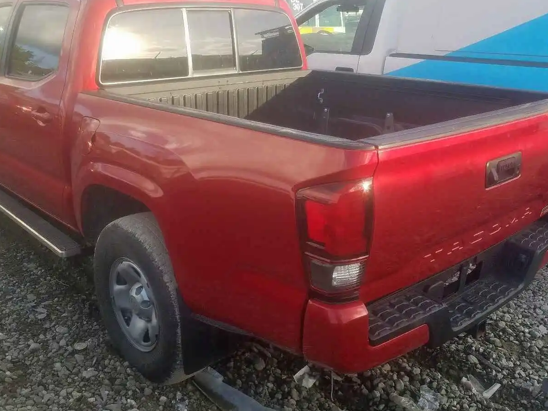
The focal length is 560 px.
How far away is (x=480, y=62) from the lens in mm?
4603

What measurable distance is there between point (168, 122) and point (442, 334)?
4.62 feet

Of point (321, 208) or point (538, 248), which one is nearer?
point (321, 208)

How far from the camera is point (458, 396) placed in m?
2.72

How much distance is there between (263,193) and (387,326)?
0.68m

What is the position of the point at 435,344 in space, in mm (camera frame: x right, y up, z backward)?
(649, -559, -2247)

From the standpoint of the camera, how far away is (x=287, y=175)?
1864 millimetres

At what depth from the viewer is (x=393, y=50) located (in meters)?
5.42

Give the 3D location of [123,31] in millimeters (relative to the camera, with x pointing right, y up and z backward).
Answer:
(-828, 959, -3070)

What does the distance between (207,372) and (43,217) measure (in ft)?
5.73

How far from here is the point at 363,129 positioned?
3605 millimetres

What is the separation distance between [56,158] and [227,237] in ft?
4.82

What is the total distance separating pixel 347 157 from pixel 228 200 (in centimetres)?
51

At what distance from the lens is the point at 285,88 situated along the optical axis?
394 centimetres

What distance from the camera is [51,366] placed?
2.84 metres

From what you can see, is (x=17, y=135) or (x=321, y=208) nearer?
(x=321, y=208)

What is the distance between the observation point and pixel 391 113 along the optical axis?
3.45 meters

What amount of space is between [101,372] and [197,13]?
2.18 m

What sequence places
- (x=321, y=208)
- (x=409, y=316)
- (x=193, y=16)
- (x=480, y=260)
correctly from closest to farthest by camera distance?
(x=321, y=208) → (x=409, y=316) → (x=480, y=260) → (x=193, y=16)

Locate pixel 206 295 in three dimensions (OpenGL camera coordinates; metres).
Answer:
(-0.28, -0.37, -2.25)

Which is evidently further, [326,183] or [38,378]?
[38,378]

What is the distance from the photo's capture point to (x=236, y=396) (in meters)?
2.64

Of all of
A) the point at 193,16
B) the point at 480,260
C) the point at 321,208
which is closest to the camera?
the point at 321,208
